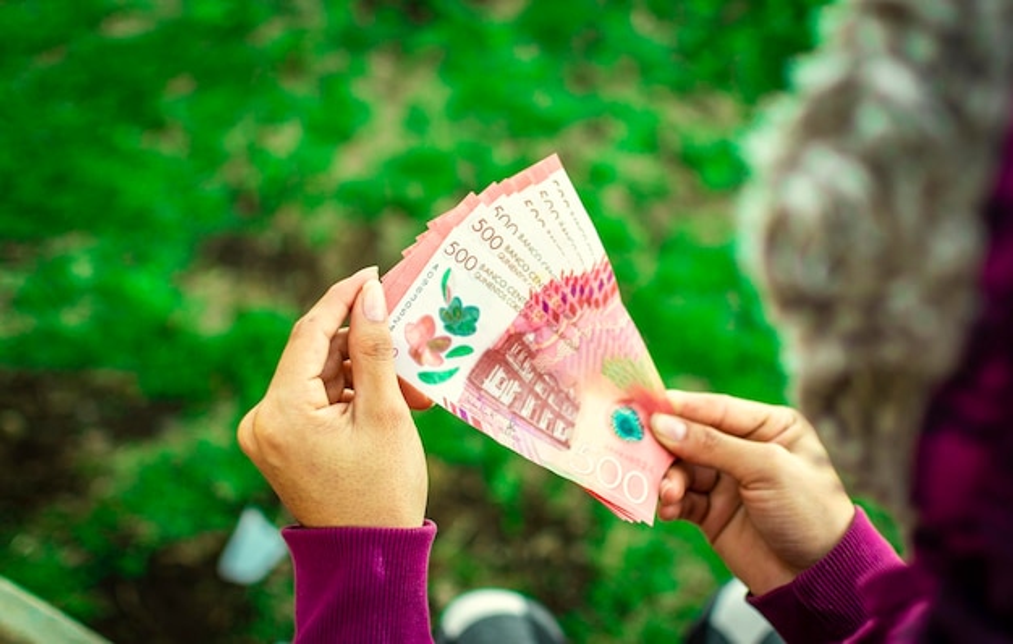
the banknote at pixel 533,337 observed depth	53.8 cm
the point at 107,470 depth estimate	68.1 cm
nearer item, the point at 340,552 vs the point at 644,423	the point at 340,552
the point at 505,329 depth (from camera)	53.2 cm
